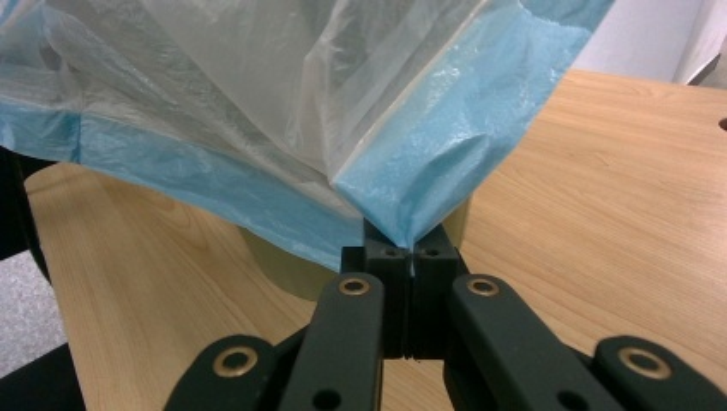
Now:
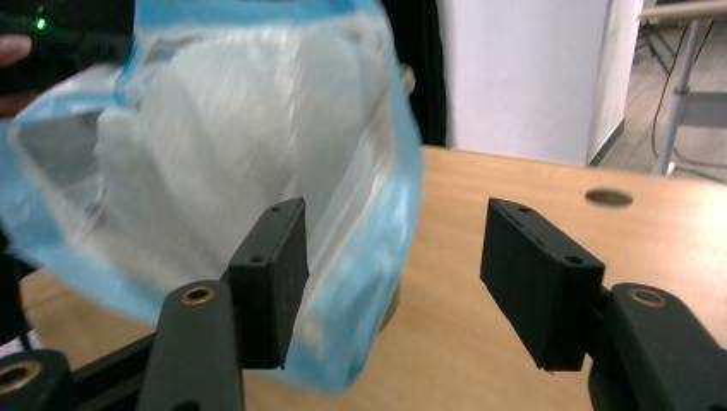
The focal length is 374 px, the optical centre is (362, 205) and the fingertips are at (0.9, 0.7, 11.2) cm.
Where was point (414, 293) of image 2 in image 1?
[483, 226]
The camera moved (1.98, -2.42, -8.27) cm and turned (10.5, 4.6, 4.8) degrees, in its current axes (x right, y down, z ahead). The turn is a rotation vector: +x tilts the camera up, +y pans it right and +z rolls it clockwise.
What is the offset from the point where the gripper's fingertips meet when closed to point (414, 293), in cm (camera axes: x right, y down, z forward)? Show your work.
Same point in image 1: (483, 226)
Lens distortion: small
Without the rotation = (483, 226) rotated by (-10.5, -4.6, -4.8) degrees = (457, 286)
Disparity in x = 457 - 414 = 43 px
Pixels from centre = 457 - 362 = 95 px
Depth = (focal length * move right - pixels from centre * move ahead) / disparity = (374 * 1.98 - 95 * (-8.27)) / 43 = (740.52 - (-785.65)) / 43 = 1526.17 / 43 = 35.5 cm
Right of the camera = (x - centre x) * depth / focal length = (414 - 362) * 35.5 / 374 = 4.9 cm
Down from the camera = (y - centre y) * depth / focal length = (293 - 205) * 35.5 / 374 = 8.4 cm
From the fingertips = (right, down, depth) - fingertips = (4.9, 8.4, 35.5) - (0.9, 0.7, 11.2) = (4.0, 7.7, 24.3) cm
Between the fingers? no
